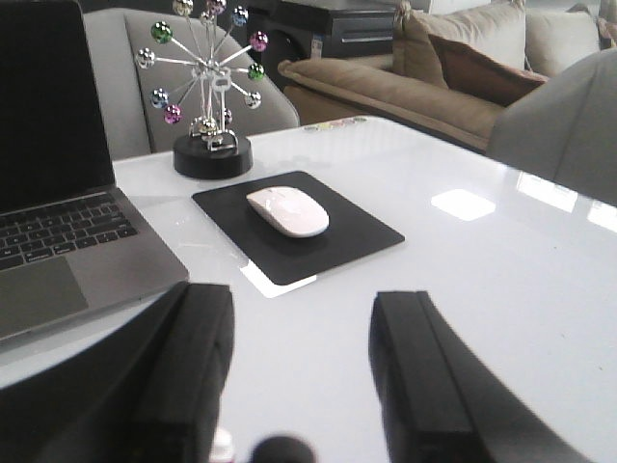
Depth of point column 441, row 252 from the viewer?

About 0.502 m.

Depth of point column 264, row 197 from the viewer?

About 0.531 m.

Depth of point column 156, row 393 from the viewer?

About 0.079 m.

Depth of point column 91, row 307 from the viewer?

About 0.379 m.

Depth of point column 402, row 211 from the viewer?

About 0.577 m.

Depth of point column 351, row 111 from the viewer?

About 1.506 m.

